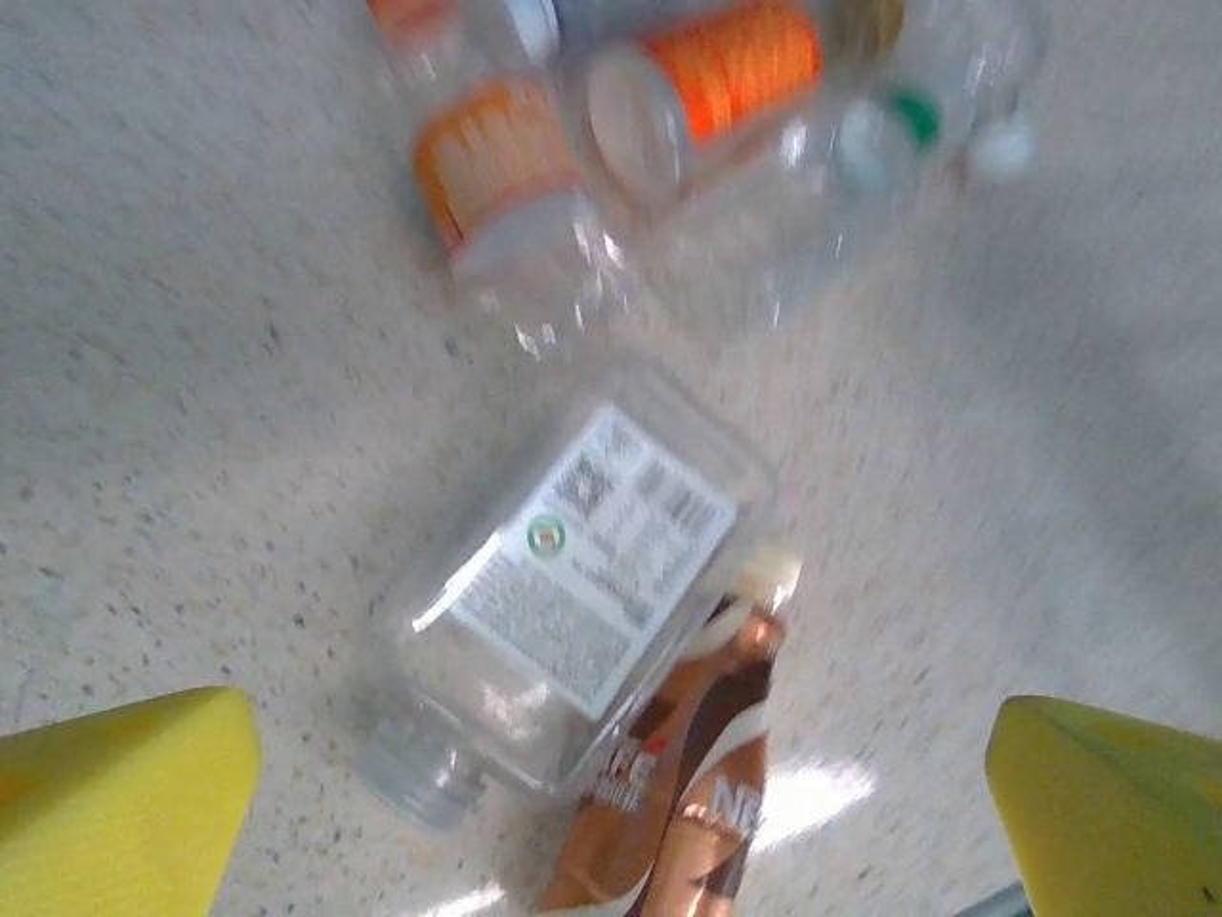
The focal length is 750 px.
If the camera may only move in a straight line, which of the plastic bottle at (x=531, y=635) or the white cap at (x=999, y=153) is the longer trip to bump? the white cap
After rotating the image 360 degrees, does the plastic bottle at (x=531, y=635) appear to the left of the white cap at (x=999, y=153)? yes
Facing the camera, which way do I nudge the plastic bottle at (x=531, y=635) so it gets nearer the white cap at (x=999, y=153), my right or left? left
Flicking between left and right images of a stereo camera here, which would appear to jump less: the plastic bottle at (x=531, y=635) or the white cap at (x=999, y=153)? the white cap
